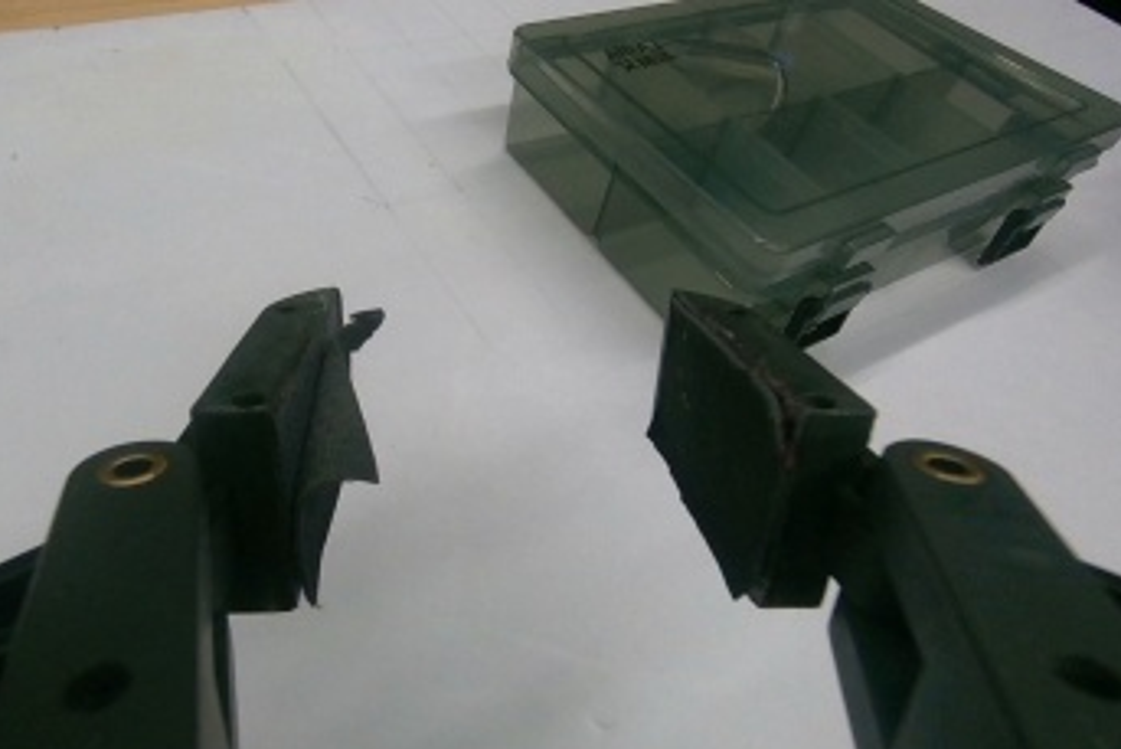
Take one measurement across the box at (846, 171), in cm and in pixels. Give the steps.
Physical size ≈ 20.5 cm
Endpoints: (531, 171), (1080, 171)
Size in pixels = 1080 - 531 = 549 px
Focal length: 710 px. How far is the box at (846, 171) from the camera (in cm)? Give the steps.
Depth = focal length * physical size / size in pixels = 710 * 20.5 / 549 = 26.5 cm
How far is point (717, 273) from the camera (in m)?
0.206
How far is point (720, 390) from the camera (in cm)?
9.3
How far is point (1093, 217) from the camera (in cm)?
31.7
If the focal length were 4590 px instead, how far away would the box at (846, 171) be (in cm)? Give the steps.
Depth = focal length * physical size / size in pixels = 4590 * 20.5 / 549 = 171.4 cm
